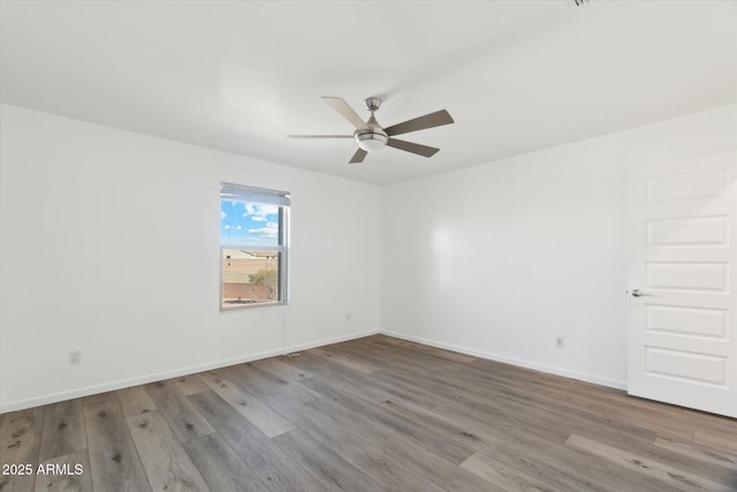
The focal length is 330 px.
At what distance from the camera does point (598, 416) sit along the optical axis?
2666mm

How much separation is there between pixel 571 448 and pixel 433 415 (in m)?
0.96

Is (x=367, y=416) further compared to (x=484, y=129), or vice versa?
(x=484, y=129)

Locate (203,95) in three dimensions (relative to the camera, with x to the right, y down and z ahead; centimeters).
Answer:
(-128, -117, 257)

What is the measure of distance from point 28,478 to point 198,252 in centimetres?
223

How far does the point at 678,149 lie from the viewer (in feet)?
9.82

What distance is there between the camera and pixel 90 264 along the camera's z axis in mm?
3098

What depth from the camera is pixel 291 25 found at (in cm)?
180

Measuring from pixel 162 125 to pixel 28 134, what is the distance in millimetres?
1022

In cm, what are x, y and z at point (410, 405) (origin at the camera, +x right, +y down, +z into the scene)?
(37, 139, 290)

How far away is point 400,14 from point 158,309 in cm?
346

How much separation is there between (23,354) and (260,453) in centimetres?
230

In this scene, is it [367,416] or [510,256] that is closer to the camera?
[367,416]

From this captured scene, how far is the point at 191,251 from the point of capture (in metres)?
3.70

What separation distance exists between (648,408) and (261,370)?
3704 millimetres

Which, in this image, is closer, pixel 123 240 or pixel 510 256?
pixel 123 240

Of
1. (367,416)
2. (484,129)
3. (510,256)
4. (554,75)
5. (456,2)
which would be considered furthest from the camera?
(510,256)

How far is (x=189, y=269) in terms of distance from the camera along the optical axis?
3684mm

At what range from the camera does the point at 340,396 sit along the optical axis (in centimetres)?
305

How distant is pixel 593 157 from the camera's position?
3455mm

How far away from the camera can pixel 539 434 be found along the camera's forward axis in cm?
239

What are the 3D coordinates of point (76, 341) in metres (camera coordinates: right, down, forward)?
(-2.64, 0.87, 3.01)

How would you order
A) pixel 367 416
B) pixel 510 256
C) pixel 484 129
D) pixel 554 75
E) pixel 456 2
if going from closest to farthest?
pixel 456 2 < pixel 554 75 < pixel 367 416 < pixel 484 129 < pixel 510 256
